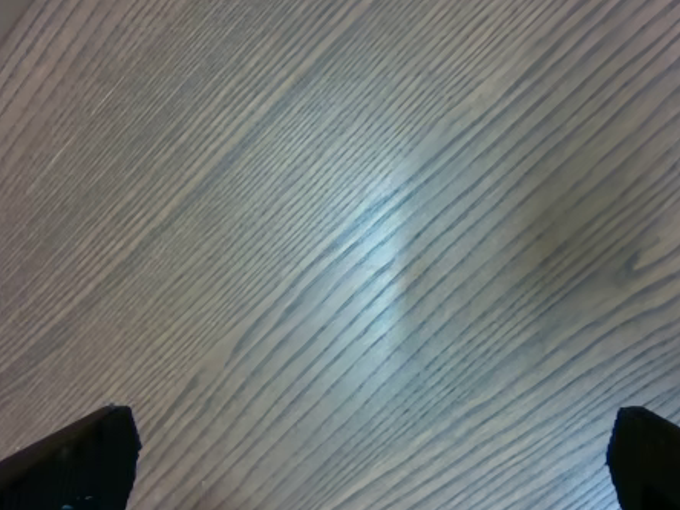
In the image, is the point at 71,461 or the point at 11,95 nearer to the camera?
the point at 71,461

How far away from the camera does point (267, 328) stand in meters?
0.315

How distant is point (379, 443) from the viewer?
0.998ft

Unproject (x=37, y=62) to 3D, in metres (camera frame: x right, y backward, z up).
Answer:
(-0.199, -0.335, 0.128)

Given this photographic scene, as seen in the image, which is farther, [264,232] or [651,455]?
[264,232]

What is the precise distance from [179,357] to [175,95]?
0.550ft

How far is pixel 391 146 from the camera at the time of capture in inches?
11.19

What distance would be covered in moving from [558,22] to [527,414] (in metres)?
0.217

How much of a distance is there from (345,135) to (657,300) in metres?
0.195

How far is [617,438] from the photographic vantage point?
0.297 feet

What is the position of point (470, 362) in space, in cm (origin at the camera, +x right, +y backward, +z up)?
(7.6, -28.5, -6.2)

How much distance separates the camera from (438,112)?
27.6 cm

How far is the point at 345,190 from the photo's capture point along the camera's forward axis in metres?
0.293

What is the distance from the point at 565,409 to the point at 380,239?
0.143 metres

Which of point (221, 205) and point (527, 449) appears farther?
point (221, 205)

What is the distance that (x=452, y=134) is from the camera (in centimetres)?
27.5

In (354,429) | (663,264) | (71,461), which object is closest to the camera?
(71,461)

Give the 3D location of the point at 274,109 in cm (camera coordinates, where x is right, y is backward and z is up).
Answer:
(-3.9, -29.9, 8.7)

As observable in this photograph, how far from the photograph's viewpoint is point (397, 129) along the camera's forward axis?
0.926 feet

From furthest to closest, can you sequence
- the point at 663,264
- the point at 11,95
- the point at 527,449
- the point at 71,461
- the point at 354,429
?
1. the point at 11,95
2. the point at 354,429
3. the point at 527,449
4. the point at 663,264
5. the point at 71,461

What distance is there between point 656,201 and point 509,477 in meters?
0.176

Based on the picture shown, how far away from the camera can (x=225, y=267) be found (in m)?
0.317

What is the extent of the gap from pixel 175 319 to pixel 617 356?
26.9 cm
